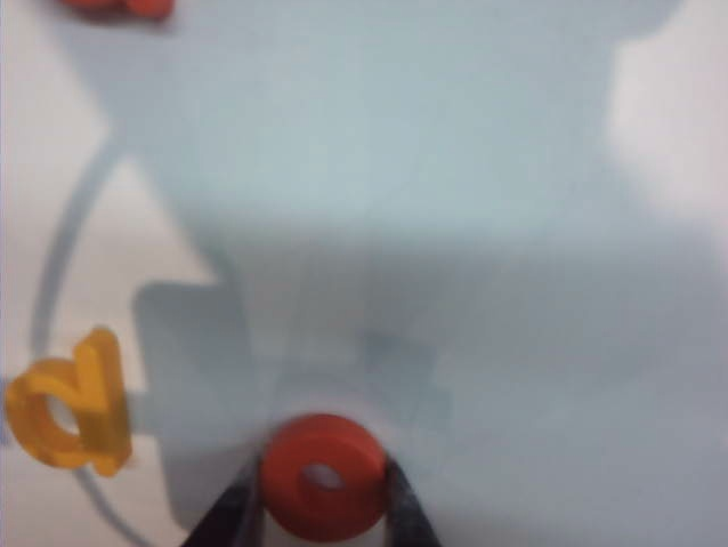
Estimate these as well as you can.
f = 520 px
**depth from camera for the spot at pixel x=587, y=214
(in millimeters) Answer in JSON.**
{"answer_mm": 80}

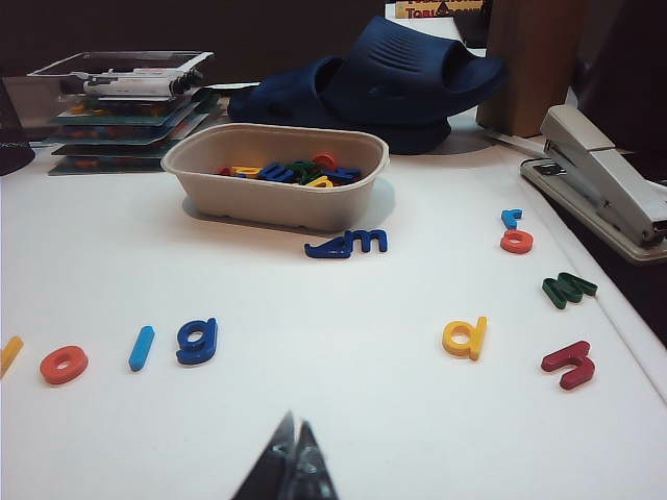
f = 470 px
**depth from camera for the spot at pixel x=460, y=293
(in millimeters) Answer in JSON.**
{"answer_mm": 320}

